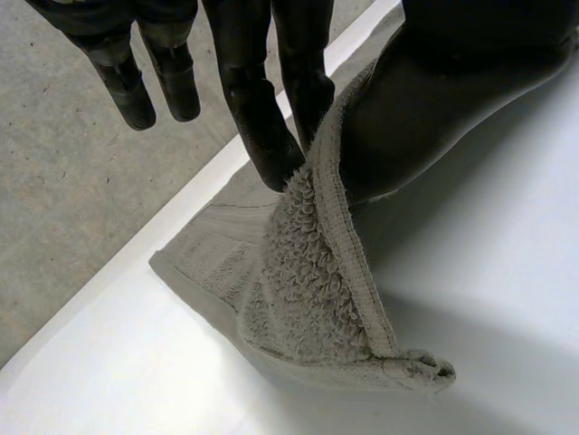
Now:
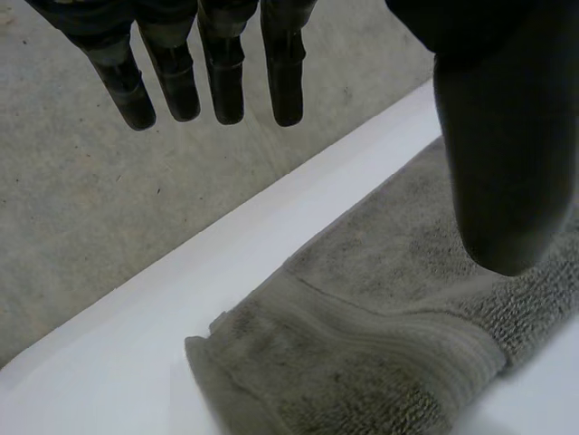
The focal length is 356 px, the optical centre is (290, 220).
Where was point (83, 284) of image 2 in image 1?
[55, 283]
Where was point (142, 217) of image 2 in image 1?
[98, 209]
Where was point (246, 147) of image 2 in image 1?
[184, 123]
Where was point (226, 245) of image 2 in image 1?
[184, 216]
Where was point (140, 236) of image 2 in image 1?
[100, 228]
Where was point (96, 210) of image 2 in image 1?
[50, 211]
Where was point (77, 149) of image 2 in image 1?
[14, 153]
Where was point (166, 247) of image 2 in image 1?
[129, 233]
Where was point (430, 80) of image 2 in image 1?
[347, 28]
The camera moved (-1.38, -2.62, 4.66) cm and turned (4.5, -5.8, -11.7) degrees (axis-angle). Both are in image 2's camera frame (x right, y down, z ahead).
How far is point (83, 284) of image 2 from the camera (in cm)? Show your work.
Match in image 1: (55, 283)
Lens distortion: small
With the camera's turn undone = (55, 283) rotated by (-4.5, 5.8, 11.7) degrees = (91, 264)
Disparity in y = 264 − 284 = -20 px
Pixels from centre = 264 − 220 = 44 px
Depth = (focal length × move down − pixels from centre × move ahead) ÷ disparity = (356 × (-2.62) − 44 × 4.66) ÷ (-20) = (-932.72 − 205.04) ÷ (-20) = -1137.76 ÷ (-20) = 56.9 cm
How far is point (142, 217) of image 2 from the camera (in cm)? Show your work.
Match in image 1: (98, 209)
Lens distortion: small
With the camera's turn undone = (98, 209) rotated by (-4.5, 5.8, 11.7) degrees = (146, 203)
Disparity in y = 203 − 217 = -14 px
Pixels from centre = 203 − 220 = -17 px
Depth = (focal length × move down − pixels from centre × move ahead) ÷ disparity = (356 × (-2.62) − (-17) × 4.66) ÷ (-14) = (-932.72 − (-79.22)) ÷ (-14) = -853.5 ÷ (-14) = 61.0 cm
